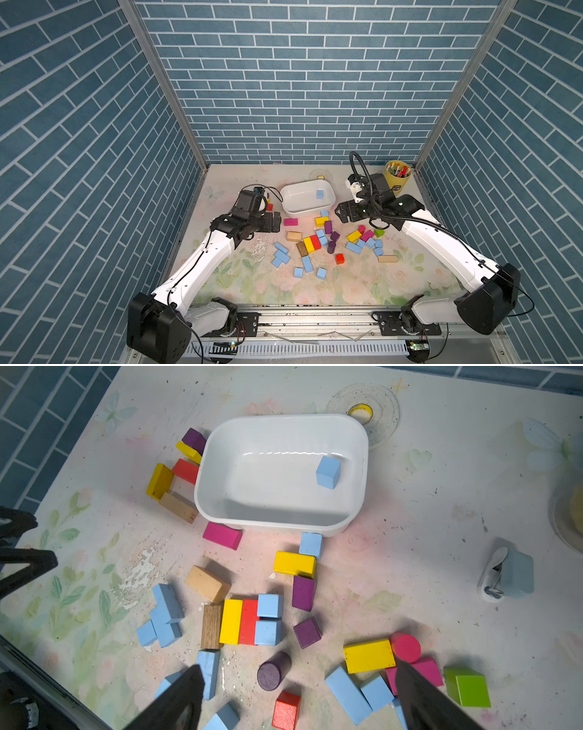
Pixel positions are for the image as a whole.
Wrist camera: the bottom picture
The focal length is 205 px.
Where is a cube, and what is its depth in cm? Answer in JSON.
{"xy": [327, 472], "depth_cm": 31.2}
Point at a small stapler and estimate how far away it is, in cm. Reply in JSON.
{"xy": [505, 574], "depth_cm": 24.1}
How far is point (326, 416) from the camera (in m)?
0.296
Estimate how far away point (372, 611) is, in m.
0.290
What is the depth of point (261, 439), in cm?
35.2
